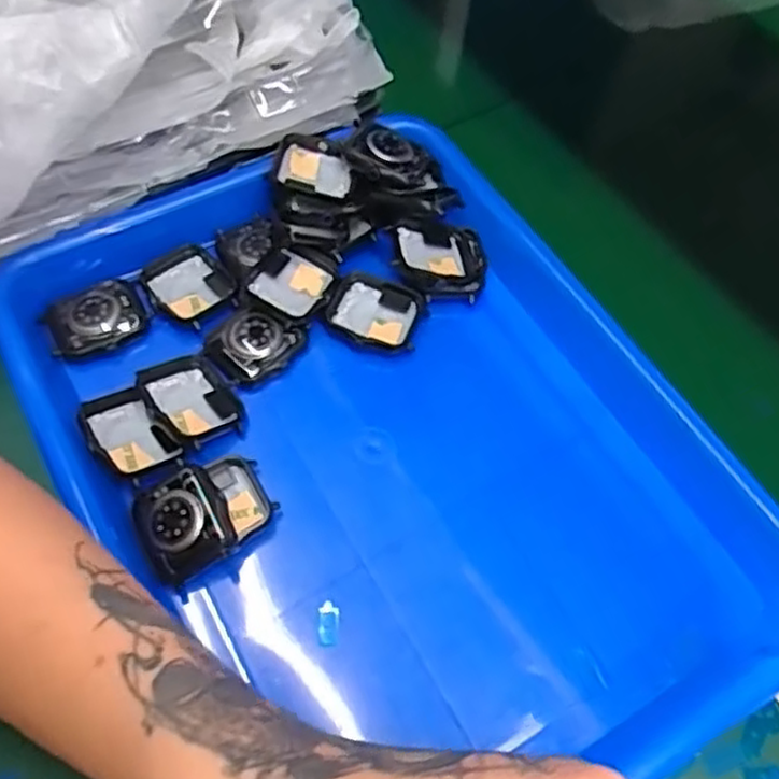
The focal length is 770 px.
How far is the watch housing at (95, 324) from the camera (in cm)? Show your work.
Endpoints: (51, 339), (142, 303)
Actual size ≈ 4.9 cm
Size in pixels = √((142 - 51)² + (339 - 303)²) = 98 px
Distance = focal length · actual size / size in pixels = 770 · 4.9 / 98 = 38.5 cm
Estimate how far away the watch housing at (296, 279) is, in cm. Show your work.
Endpoints: (258, 263), (325, 298)
Actual size ≈ 3.7 cm
Size in pixels = √((325 - 258)² + (298 - 263)²) = 76 px
Distance = focal length · actual size / size in pixels = 770 · 3.7 / 76 = 37.5 cm
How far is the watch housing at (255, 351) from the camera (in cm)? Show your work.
Endpoints: (231, 380), (290, 322)
Actual size ≈ 3.9 cm
Size in pixels = √((290 - 231)² + (380 - 322)²) = 83 px
Distance = focal length · actual size / size in pixels = 770 · 3.9 / 83 = 36.2 cm
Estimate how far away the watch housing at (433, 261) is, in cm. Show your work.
Endpoints: (392, 262), (487, 262)
Actual size ≈ 4.8 cm
Size in pixels = 487 - 392 = 95 px
Distance = focal length · actual size / size in pixels = 770 · 4.8 / 95 = 38.9 cm
